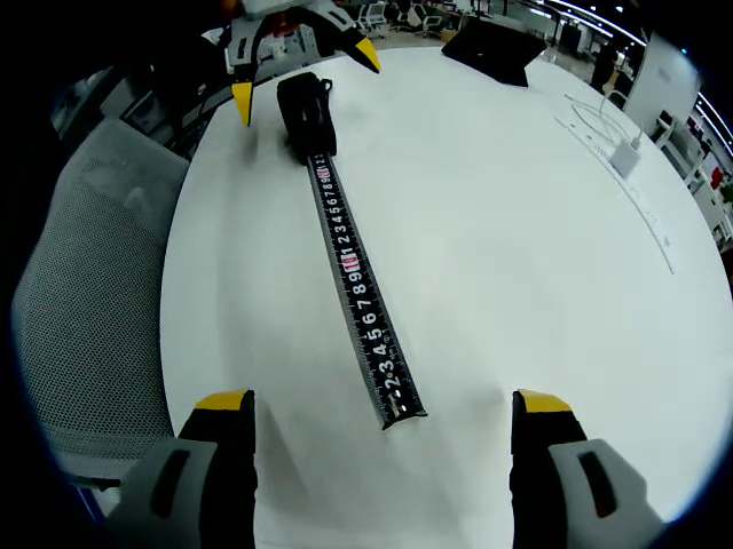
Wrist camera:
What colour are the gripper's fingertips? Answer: The fingertips are yellow.
Along the viewing direction, how far away is the point near (304, 103)? Answer: Roughly 0.164 m
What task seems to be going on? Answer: A gripper seems to be handling or pulling out a tape measure on a table.
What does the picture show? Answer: A black tape measure lies extended across a white table, with a gripper's yellow-tipped fingers in the foreground and another yellow-tipped gripper near the far end of the tape, in an office-like room.
